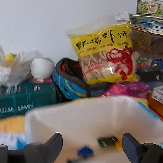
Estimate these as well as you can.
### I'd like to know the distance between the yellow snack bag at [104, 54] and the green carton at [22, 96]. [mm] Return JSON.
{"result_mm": 319}

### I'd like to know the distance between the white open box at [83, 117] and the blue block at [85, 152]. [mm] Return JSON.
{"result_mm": 88}

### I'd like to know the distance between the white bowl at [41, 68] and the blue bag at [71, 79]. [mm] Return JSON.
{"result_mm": 119}

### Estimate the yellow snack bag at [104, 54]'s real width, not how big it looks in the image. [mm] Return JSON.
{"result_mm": 215}

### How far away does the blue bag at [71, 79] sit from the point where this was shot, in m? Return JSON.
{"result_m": 0.515}

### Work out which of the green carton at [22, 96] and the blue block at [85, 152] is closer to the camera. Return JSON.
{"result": "blue block"}

